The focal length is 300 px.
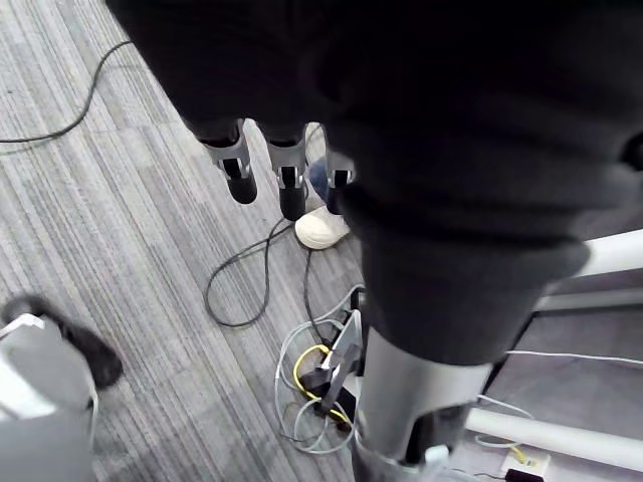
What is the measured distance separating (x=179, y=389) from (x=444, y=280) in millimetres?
642

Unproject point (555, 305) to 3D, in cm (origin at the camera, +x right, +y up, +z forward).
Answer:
(86.3, -20.1, 115.4)

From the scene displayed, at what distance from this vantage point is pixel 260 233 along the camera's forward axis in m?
0.74

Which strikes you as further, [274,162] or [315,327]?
[315,327]

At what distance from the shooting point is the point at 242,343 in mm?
656

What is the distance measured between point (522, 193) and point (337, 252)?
0.79m

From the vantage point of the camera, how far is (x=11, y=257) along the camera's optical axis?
488mm

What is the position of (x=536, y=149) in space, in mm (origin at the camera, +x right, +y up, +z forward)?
(35, 18, 51)

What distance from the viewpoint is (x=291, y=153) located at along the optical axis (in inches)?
5.49

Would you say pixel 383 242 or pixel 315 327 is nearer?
pixel 383 242

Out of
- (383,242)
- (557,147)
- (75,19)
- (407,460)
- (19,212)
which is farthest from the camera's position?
(75,19)

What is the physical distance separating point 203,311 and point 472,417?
2.280 feet

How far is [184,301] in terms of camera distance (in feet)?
2.01

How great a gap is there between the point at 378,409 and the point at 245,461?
616 millimetres

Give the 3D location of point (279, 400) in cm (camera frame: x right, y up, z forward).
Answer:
(-11.2, -32.7, 67.1)

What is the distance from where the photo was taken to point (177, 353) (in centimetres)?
58.7

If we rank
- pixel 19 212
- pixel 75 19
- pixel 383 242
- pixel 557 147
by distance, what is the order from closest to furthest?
1. pixel 557 147
2. pixel 383 242
3. pixel 19 212
4. pixel 75 19

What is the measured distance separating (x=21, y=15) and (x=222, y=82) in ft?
2.87

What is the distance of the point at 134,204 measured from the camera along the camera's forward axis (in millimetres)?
604

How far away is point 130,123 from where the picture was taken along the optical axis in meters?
0.63

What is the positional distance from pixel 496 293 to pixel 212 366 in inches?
25.43

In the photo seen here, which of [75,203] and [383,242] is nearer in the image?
[383,242]

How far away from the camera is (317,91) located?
6.5 cm
